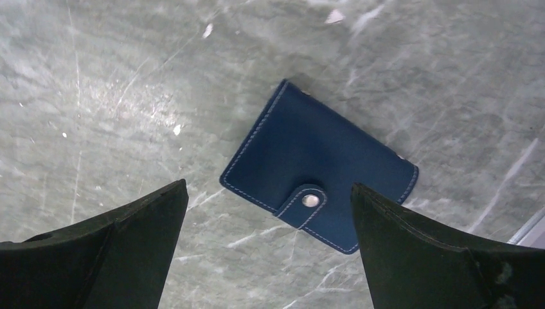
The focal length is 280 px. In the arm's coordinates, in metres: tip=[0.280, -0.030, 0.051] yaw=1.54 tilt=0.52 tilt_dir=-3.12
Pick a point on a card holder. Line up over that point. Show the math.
Card holder: pixel (305, 154)
Spot straight below the gripper: (269, 171)
Offset right in the picture: about 0.022 m
Offset up in the picture: about 0.011 m
Picture right, in the arm's axes = (cos(yaw), sin(yaw)) = (cos(1.54), sin(1.54)) = (0.031, 1.000)
Picture up, in the arm's axes = (-sin(yaw), cos(yaw)) = (-1.000, 0.031)
Move = offset right * picture right + offset up * picture up = 0.022 * (0.031, 1.000) + 0.011 * (-1.000, 0.031) = (-0.010, 0.022) m
Goal = tip + move = (0.280, -0.030) + (-0.010, 0.022) = (0.270, -0.008) m
Distance to move = sqrt((-0.010)^2 + 0.022^2) = 0.024 m
Lined up already (within 0.02 m)? 0.024 >= 0.02, so no
